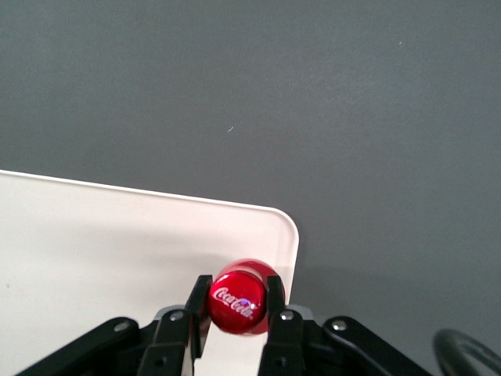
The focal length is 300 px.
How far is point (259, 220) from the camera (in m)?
0.324
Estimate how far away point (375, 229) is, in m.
0.331
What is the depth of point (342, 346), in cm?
9.2
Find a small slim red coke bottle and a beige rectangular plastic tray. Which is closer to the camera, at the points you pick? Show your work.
Small slim red coke bottle: pixel (237, 293), depth ≈ 13.6 cm
Beige rectangular plastic tray: pixel (92, 254), depth ≈ 32.2 cm
Compare the depths: 13.6 < 32.2
Closer: small slim red coke bottle
